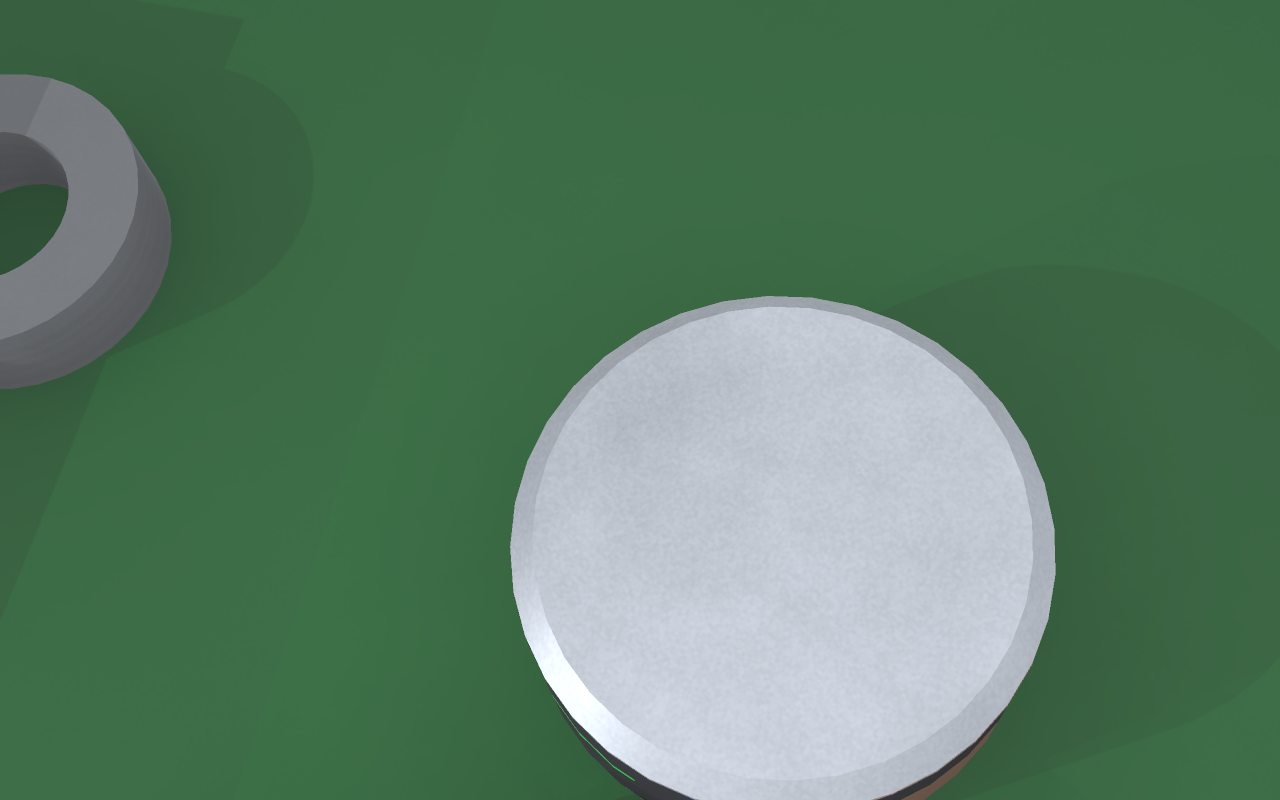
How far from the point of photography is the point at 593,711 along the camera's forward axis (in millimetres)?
245

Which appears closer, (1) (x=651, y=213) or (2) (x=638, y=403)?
(2) (x=638, y=403)

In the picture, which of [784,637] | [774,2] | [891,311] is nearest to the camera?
[784,637]

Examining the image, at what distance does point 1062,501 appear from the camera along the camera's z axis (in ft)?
0.946

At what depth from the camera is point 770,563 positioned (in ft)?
0.823

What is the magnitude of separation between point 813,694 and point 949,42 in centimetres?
14.8

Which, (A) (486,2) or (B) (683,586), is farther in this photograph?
(A) (486,2)

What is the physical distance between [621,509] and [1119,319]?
0.107 metres

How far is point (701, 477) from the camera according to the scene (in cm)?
25.7

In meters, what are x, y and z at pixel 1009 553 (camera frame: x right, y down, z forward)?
(0.056, 0.023, 0.249)

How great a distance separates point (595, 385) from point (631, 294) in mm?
49

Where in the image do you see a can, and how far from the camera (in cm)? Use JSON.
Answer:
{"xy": [782, 557], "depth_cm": 25.1}

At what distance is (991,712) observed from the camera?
24.2 centimetres

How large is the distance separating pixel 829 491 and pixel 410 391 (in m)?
0.090

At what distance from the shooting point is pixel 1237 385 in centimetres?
29.5

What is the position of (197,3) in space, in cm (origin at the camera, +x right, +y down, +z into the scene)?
(-9.3, -8.3, 34.5)

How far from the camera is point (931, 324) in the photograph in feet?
0.996

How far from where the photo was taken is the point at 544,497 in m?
0.257
